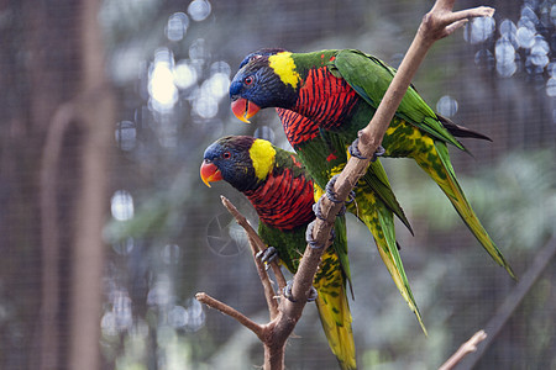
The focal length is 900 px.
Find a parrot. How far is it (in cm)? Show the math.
Position in the image: (351, 110)
Edge pixels: (245, 58), (514, 275)
Size in the image = √((514 − 245)² + (275 − 58)²) = 346 px
Physical size ≈ 26.0 cm
Distance = focal length × physical size / size in the image = 900 × 26.0 / 346 = 67.6 cm
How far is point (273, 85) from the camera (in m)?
0.67
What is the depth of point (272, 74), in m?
0.67
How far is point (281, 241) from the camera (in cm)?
80.9
